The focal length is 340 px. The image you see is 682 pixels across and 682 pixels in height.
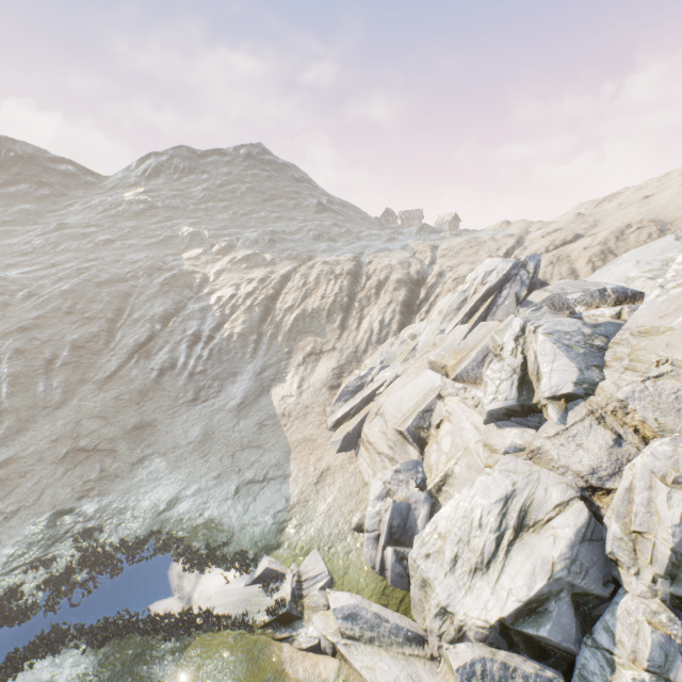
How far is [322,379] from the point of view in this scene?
28547 millimetres

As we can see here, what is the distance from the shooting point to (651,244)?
22.9 meters

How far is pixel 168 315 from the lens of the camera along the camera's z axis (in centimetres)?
3831

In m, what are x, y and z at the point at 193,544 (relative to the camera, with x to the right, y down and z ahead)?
(-7.38, 10.16, 17.06)

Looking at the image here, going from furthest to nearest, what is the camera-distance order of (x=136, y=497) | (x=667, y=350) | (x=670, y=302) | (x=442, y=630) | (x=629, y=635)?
(x=136, y=497), (x=670, y=302), (x=667, y=350), (x=442, y=630), (x=629, y=635)

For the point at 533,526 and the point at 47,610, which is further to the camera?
the point at 47,610

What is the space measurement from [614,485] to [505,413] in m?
4.67

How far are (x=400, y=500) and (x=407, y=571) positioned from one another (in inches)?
106

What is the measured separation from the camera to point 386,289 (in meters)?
37.1

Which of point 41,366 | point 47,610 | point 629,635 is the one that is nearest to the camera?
point 629,635

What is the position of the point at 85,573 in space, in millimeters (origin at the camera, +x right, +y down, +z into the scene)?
(-11852, 10813, 15836)

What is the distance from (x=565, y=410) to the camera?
13.0m

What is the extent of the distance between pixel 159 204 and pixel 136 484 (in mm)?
73672

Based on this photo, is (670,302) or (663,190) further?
(663,190)

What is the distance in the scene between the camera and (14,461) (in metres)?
22.7

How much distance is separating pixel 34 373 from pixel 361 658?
33.7 metres

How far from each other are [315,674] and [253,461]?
12.8 metres

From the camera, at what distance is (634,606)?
8.44 m

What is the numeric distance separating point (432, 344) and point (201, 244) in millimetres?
50536

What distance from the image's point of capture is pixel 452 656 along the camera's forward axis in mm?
8828

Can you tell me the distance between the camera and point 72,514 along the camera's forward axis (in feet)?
63.1

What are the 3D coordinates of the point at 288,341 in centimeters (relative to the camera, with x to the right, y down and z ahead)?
(-521, 5, 3369)

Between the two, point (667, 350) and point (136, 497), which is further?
point (136, 497)
